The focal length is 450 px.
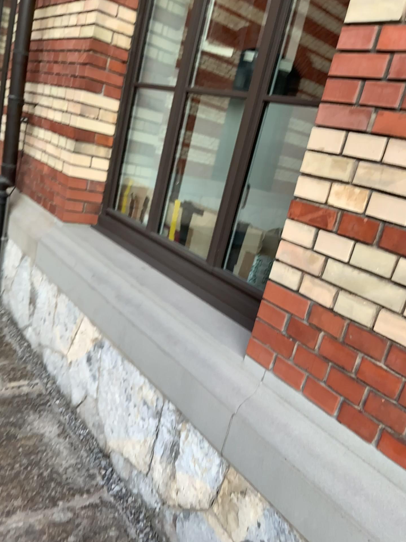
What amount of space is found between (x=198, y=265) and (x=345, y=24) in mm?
1184

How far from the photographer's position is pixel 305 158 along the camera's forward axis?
140cm

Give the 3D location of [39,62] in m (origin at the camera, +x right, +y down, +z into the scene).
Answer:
(-1.09, -1.39, 3.02)

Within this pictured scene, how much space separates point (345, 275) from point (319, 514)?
642mm

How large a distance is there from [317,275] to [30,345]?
2118 mm

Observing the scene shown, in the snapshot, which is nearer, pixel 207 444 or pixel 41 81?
pixel 207 444

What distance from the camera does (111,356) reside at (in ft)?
6.90

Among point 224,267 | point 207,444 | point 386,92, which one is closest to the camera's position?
point 386,92

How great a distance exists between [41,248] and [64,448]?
125 cm

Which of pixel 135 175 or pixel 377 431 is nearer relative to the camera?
pixel 377 431

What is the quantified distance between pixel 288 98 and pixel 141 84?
47.8 inches

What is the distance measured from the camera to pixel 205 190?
2939 mm

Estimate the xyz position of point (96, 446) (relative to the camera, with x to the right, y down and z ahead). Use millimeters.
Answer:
(-509, 838, 2186)

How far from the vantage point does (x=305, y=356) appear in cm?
139

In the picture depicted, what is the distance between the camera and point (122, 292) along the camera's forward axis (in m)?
2.13

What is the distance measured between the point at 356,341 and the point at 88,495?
134 centimetres

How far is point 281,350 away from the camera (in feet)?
4.80

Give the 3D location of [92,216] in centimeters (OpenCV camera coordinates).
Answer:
(-69, -34, 282)

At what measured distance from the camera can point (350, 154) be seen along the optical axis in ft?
4.17

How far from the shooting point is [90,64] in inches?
105

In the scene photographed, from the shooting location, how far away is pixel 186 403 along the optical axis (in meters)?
1.67

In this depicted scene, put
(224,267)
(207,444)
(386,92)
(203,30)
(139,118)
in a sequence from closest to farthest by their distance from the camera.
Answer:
(386,92) < (207,444) < (224,267) < (203,30) < (139,118)

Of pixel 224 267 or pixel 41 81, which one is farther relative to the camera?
pixel 41 81
